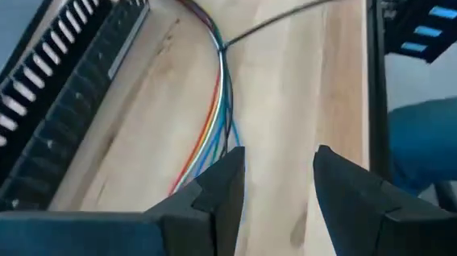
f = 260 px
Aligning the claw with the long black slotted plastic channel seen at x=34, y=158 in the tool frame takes 17 centimeters left and 4 centimeters down.
